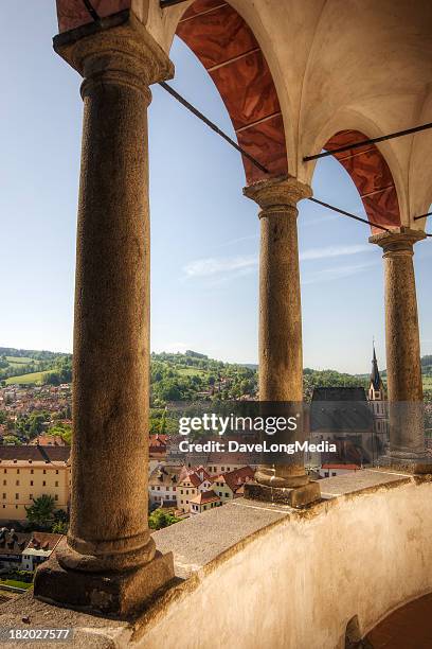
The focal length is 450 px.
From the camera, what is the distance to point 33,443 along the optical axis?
4819cm

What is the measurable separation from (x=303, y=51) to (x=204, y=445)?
4.88 meters

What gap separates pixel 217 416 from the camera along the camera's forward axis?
222 inches

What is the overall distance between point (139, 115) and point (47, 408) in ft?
197

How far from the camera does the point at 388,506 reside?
5758 mm

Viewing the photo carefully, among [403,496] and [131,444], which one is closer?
[131,444]

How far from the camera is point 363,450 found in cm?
3478

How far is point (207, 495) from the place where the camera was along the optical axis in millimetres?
27781

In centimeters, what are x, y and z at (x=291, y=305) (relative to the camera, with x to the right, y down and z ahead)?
(82, -20, 488)

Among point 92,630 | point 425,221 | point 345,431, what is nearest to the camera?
point 92,630

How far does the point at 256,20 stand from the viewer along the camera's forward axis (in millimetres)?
4582

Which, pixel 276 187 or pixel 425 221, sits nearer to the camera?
pixel 276 187

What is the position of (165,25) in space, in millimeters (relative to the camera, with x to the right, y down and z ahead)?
(-345, -2043, 3102)

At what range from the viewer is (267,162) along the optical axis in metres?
5.31

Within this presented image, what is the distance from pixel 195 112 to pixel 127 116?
1451mm

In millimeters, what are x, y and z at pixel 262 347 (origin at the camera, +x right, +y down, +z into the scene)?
(497, 245, 4879)

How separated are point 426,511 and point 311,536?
2544 mm

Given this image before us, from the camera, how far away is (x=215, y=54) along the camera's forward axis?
193 inches

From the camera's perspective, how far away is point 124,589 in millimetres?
2365

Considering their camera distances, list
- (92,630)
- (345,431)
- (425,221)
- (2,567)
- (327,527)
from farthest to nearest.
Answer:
(345,431)
(2,567)
(425,221)
(327,527)
(92,630)

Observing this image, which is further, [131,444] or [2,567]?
[2,567]

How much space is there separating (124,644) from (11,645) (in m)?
0.51

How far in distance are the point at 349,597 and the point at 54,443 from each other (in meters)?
48.7
